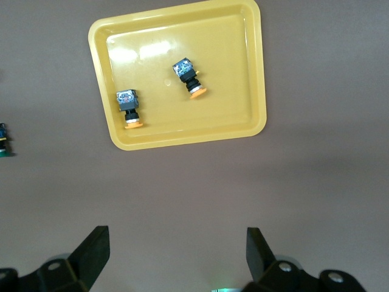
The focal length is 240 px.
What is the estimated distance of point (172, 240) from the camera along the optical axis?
1.956 ft

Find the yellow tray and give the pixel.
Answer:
(97,36)

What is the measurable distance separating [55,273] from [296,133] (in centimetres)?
49.9

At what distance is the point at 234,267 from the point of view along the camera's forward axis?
1.983ft

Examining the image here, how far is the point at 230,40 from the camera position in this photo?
0.470 meters

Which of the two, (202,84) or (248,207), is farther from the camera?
(248,207)

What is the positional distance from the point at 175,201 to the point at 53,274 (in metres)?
0.474

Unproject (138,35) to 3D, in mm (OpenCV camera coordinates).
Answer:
(-117, -228, 478)

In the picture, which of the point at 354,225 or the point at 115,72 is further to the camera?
the point at 354,225

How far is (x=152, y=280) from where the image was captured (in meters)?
0.634

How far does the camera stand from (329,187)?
0.533 m

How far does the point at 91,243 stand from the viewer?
0.126 meters

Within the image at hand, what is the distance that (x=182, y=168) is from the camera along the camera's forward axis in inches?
21.46

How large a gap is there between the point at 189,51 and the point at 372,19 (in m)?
0.354

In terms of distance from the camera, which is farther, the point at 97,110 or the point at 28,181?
the point at 28,181

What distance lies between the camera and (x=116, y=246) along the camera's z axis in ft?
2.011

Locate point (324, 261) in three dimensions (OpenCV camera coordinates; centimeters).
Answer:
(32.2, 28.6, 58.2)

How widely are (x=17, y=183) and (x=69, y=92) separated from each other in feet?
0.912
